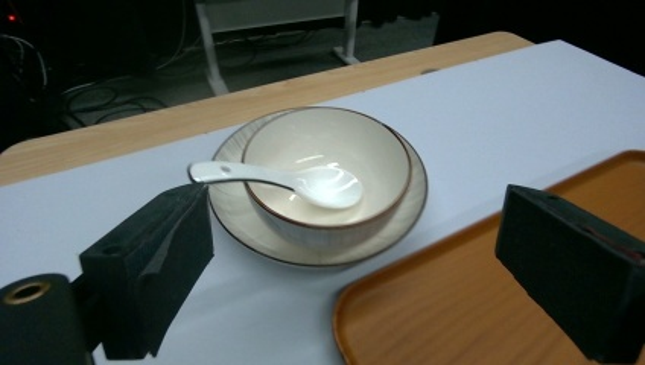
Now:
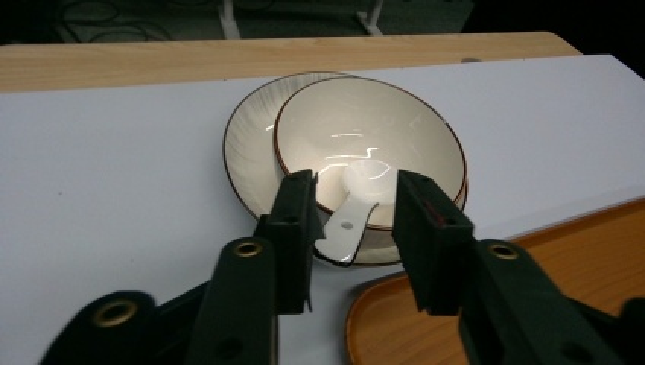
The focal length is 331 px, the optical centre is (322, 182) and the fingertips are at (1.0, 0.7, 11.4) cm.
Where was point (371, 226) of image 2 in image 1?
[331, 227]
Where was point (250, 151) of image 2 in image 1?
[229, 188]
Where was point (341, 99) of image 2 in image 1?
[298, 129]
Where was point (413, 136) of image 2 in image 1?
[365, 147]
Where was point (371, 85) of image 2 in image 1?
[322, 113]
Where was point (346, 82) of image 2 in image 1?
[299, 115]
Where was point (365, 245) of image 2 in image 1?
[338, 245]
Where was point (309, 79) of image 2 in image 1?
[269, 119]
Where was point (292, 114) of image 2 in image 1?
[258, 151]
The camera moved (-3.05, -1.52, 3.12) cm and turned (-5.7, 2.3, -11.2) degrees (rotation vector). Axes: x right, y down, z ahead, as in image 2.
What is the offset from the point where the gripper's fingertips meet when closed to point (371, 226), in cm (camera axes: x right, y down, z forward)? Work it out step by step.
Match in image 1: (331, 227)
Lens distortion: small
Without the rotation = (331, 227) rotated by (5.7, -2.3, 11.2) degrees = (312, 194)
Shift in x = 312 - 371 = -59 px
Pixels from centre = 312 - 322 = -10 px
Depth = (focal length × move right - pixels from centre × move ahead) / shift = (331 × (-3.05) - (-10) × 3.12) / (-59) = (-1009.55 - (-31.2)) / (-59) = -978.35 / (-59) = 16.6 cm
Right of the camera = (x - centre x) × depth / focal length = (371 - 322) × 16.6 / 331 = 2.5 cm
Down from the camera = (y - centre y) × depth / focal length = (226 - 182) × 16.6 / 331 = 2.2 cm
From the fingertips = (right, down, depth) - fingertips = (2.5, 2.2, 16.6) - (1.0, 0.7, 11.4) = (1.5, 1.5, 5.2) cm
Between the fingers? no
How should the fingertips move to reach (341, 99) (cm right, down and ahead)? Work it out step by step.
Match in image 1: (298, 129)
Lens distortion: small
Without the rotation = (298, 129) rotated by (5.7, -2.3, 11.2) degrees = (298, 89)
Shift in x = 298 - 341 = -43 px
Pixels from centre = 298 - 322 = -24 px
Depth = (focal length × move right - pixels from centre × move ahead) / shift = (331 × (-3.05) - (-24) × 3.12) / (-43) = (-1009.55 - (-74.88)) / (-43) = -934.67 / (-43) = 21.7 cm
Right of the camera = (x - centre x) × depth / focal length = (341 - 322) × 21.7 / 331 = 1.2 cm
Down from the camera = (y - centre y) × depth / focal length = (99 - 182) × 21.7 / 331 = -5.4 cm
From the fingertips = (right, down, depth) - fingertips = (1.2, -5.4, 21.7) - (1.0, 0.7, 11.4) = (0.2, -6.1, 10.3) cm
Between the fingers? no
